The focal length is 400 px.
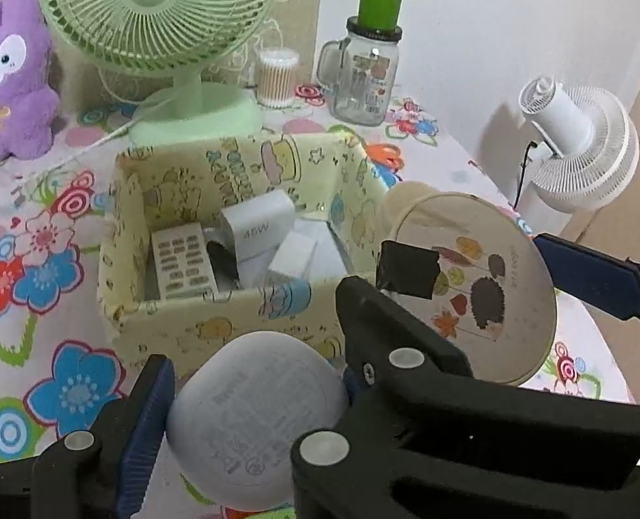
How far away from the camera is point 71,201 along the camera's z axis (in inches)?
14.27

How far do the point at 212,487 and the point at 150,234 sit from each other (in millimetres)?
275

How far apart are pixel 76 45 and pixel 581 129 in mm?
822

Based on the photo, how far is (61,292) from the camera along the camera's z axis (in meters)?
0.291

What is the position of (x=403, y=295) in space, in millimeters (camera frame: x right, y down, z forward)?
(26, 11, 119)

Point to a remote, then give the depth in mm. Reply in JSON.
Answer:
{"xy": [183, 263], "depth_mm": 299}

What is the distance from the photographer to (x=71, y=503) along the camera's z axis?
0.049 meters

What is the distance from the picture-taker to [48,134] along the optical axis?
40.3cm

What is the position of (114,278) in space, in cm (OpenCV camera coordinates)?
(-11.5, 1.1, 20.4)

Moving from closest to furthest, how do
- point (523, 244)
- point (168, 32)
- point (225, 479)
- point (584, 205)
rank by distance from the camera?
point (225, 479) → point (523, 244) → point (168, 32) → point (584, 205)

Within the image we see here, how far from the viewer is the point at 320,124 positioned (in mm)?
514

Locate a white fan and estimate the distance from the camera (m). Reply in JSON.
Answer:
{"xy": [577, 146], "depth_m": 0.651}

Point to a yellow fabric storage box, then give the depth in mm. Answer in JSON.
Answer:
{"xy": [219, 318], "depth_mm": 203}

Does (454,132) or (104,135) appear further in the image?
(454,132)

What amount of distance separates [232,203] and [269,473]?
0.272 meters

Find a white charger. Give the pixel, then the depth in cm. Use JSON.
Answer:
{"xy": [258, 224], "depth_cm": 31.2}

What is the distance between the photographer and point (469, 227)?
0.138m

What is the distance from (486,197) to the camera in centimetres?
46.9

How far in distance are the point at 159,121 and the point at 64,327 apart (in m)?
0.281

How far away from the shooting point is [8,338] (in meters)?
0.251

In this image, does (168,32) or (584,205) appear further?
(584,205)
